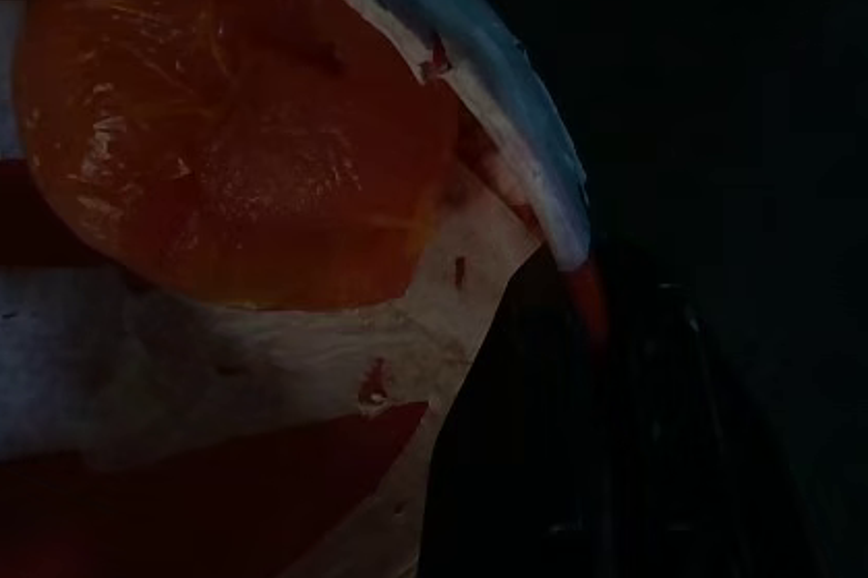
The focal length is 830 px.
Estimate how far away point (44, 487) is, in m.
0.139
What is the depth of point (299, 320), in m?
0.146
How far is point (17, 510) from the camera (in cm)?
13.4
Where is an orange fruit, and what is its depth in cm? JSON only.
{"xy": [230, 135], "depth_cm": 12.4}
